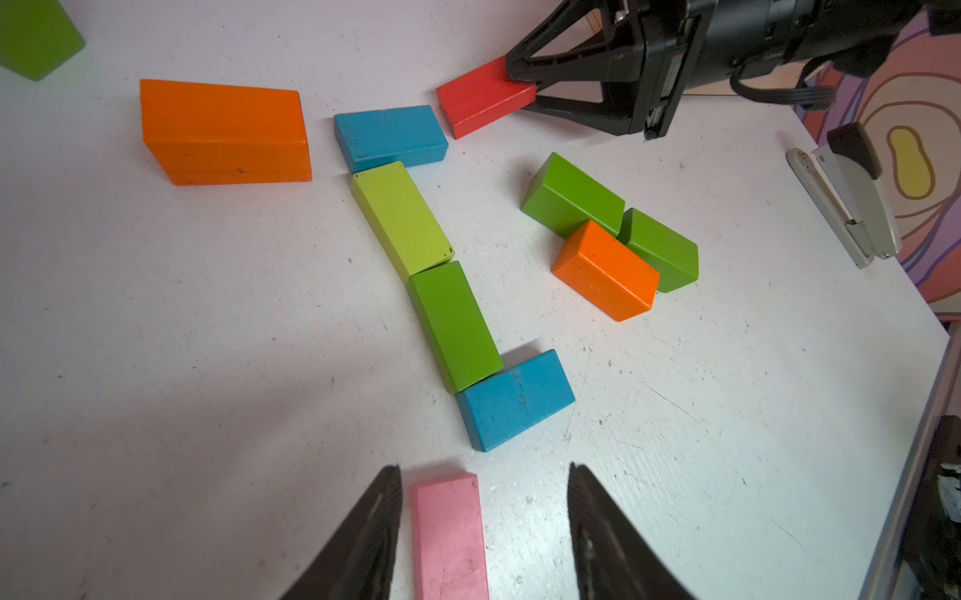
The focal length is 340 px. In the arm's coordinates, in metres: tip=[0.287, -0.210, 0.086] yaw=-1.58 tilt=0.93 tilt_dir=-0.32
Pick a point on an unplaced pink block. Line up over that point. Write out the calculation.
Unplaced pink block: pixel (450, 535)
Spot straight below the gripper: (422, 469)
Offset right in the image: about 0.010 m
Offset up in the image: about -0.023 m
Image right, in the arm's axes = (cos(yaw), sin(yaw)) = (cos(-1.58), sin(-1.58)) = (-0.009, -1.000)
Image up, in the arm's axes = (-sin(yaw), cos(yaw)) = (1.000, -0.009)
Move = offset right * image right + offset up * image up = 0.010 * (-0.009, -1.000) + (-0.023) * (1.000, -0.009) = (-0.023, -0.010) m
Goal = tip + move = (0.287, -0.210) + (-0.023, -0.010) = (0.264, -0.220) m
Length of the move = sqrt((-0.023)^2 + (-0.010)^2) = 0.025 m
Already lined up (within 0.02 m)? 0.025 >= 0.02, so no
